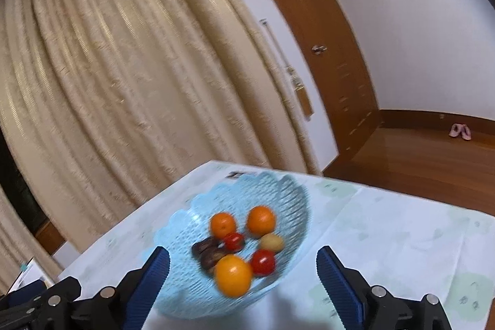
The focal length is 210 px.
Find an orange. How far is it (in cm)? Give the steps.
Pixel: (233, 276)
Edge pixels: (214, 266), (250, 287)
Size in pixels = √((250 − 214)² + (287 − 266)²) = 42 px
Actual size ≈ 3.9 cm
Depth = focal length × actual size / size in pixels = 210 × 3.9 / 42 = 19.5 cm
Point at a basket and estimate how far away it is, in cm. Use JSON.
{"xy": [182, 277], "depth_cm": 24.5}
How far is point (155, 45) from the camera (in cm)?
63.3
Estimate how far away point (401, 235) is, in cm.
16.0
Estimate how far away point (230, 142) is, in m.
0.906
